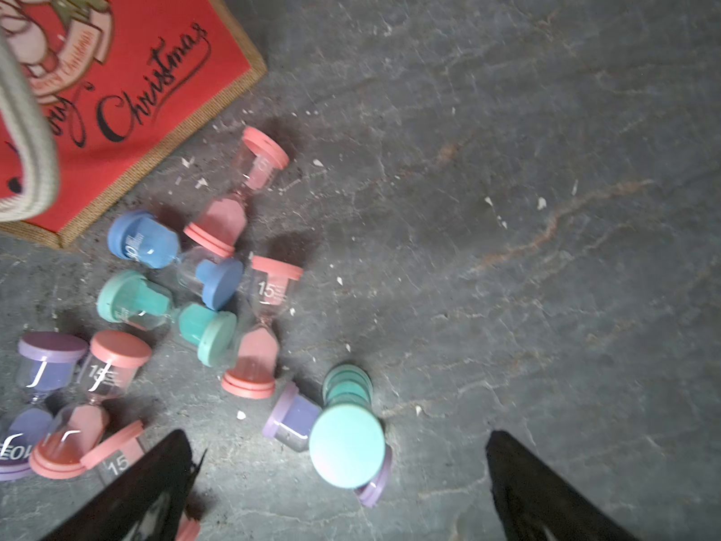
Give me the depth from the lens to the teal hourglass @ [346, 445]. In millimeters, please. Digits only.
173
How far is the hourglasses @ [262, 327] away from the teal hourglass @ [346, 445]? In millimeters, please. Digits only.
123
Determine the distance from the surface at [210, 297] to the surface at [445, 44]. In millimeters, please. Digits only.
307
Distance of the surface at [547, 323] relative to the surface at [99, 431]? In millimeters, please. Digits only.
401
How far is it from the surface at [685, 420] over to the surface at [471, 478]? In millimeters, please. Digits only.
195
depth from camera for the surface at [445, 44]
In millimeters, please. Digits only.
297
